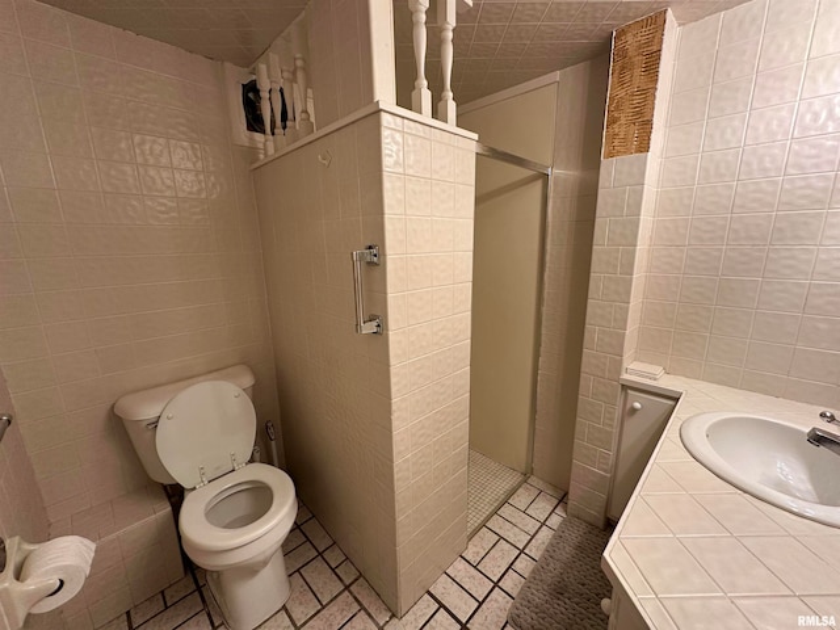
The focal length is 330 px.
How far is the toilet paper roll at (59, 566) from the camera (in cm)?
69.3
